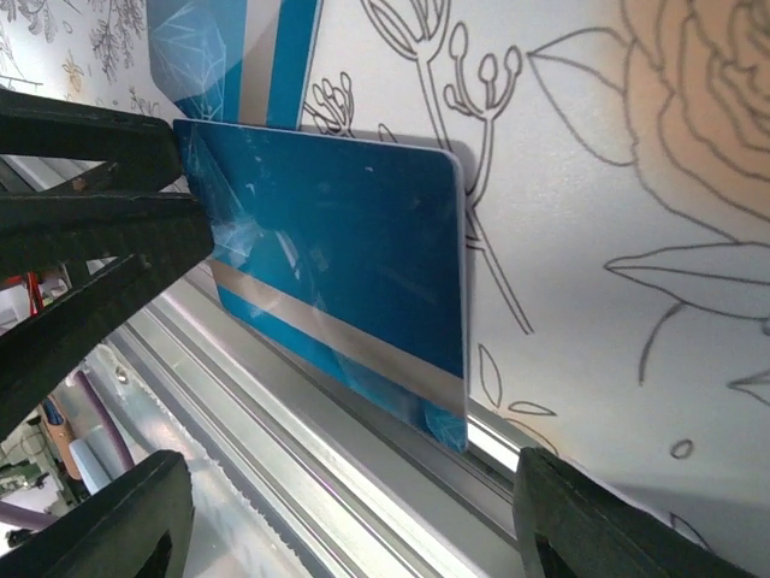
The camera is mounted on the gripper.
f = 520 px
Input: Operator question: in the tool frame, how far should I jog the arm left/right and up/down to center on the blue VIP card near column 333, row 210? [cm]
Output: The sideways and vertical offset from the gripper's axis to the blue VIP card near column 333, row 210 is 0.5 cm left and 4.6 cm up.
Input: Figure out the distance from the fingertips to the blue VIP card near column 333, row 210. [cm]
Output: The blue VIP card near column 333, row 210 lies roughly 4.9 cm from the fingertips.
